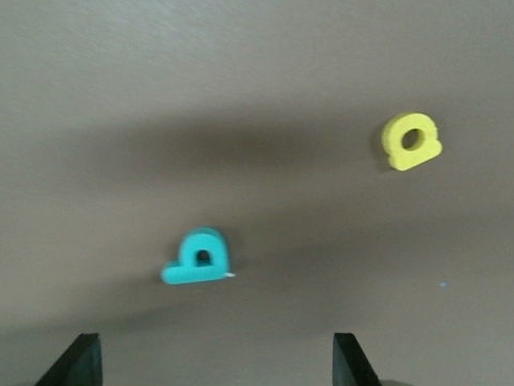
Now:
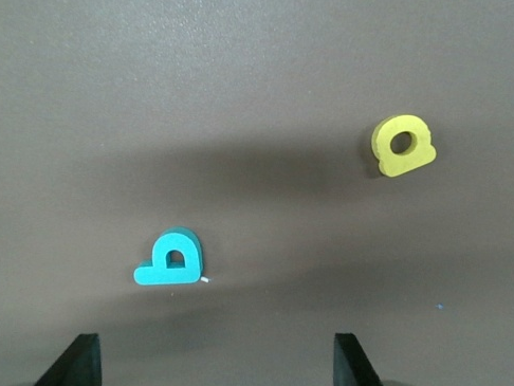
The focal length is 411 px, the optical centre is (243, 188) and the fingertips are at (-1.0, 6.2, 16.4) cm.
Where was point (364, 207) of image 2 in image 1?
[376, 199]
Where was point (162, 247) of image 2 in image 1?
[190, 246]
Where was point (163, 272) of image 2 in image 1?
[191, 271]
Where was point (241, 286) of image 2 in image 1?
[264, 278]
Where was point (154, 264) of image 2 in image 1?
[182, 264]
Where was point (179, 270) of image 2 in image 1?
[206, 268]
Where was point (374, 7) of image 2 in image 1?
[383, 12]
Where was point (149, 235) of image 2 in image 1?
[174, 235]
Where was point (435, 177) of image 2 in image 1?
[440, 167]
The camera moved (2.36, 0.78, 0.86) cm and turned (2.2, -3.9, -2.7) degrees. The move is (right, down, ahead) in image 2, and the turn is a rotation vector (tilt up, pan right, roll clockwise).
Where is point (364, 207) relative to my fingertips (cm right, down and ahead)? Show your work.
In image 1: (376, 199)
Lens distortion: small
Corrected for the turn = (376, 199) rotated by (-2.2, 3.9, 2.7) degrees = (407, 222)
Disparity in x = 407 - 364 = 43 px
Pixels from centre = 407 - 243 = 164 px
Depth = (focal length * move right - pixels from centre * move ahead) / disparity = (411 * 2.36 - 164 * 0.86) / 43 = (969.96 - 141.04) / 43 = 828.92 / 43 = 19.3 cm
Right of the camera = (x - centre x) * depth / focal length = (364 - 243) * 19.3 / 411 = 5.7 cm
Down from the camera = (y - centre y) * depth / focal length = (207 - 188) * 19.3 / 411 = 0.9 cm
Offset = (right, down, depth) - fingertips = (5.7, 0.9, 19.3) - (-1.0, 6.2, 16.4) = (6.7, -5.3, 2.9) cm
Between the fingers? no
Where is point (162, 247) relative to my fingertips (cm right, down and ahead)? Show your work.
In image 1: (190, 246)
Lens distortion: small
Corrected for the turn = (190, 246) rotated by (-2.2, 3.9, 2.7) degrees = (215, 260)
Disparity in x = 215 - 162 = 53 px
Pixels from centre = 215 - 243 = -28 px
Depth = (focal length * move right - pixels from centre * move ahead) / disparity = (411 * 2.36 - (-28) * 0.86) / 53 = (969.96 - (-24.08)) / 53 = 994.04 / 53 = 18.8 cm
Right of the camera = (x - centre x) * depth / focal length = (162 - 243) * 18.8 / 411 = -3.7 cm
Down from the camera = (y - centre y) * depth / focal length = (247 - 188) * 18.8 / 411 = 2.7 cm
Offset = (right, down, depth) - fingertips = (-3.7, 2.7, 18.8) - (-1.0, 6.2, 16.4) = (-2.7, -3.5, 2.4) cm
Between the fingers? no
